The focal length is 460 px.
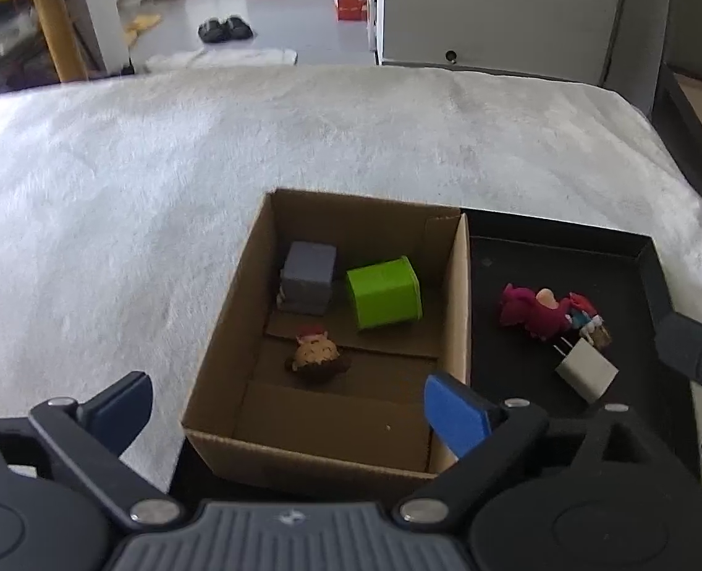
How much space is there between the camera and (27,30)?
1.056 m

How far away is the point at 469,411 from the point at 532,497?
47 millimetres

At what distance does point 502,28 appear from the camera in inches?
55.60

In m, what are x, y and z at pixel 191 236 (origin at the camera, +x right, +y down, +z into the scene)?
(-0.158, -0.049, 0.439)

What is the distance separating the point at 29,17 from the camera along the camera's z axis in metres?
1.061

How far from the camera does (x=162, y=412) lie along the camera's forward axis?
1.055 ft

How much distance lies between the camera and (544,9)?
133.2cm

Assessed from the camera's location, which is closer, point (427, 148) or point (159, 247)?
point (159, 247)

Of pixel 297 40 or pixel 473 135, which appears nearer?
pixel 473 135

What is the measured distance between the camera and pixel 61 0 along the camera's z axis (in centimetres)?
76.5

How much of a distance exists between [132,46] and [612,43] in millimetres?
2157

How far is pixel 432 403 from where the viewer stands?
0.439 ft

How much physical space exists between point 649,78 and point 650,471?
5.497 ft

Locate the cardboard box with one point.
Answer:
[457, 300]

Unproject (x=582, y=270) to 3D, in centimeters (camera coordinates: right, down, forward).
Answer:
(23.2, -1.2, 41.8)

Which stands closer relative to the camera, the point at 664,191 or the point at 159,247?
the point at 159,247

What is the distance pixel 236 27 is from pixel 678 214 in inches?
75.44

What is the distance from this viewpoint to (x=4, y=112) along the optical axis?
2.151ft
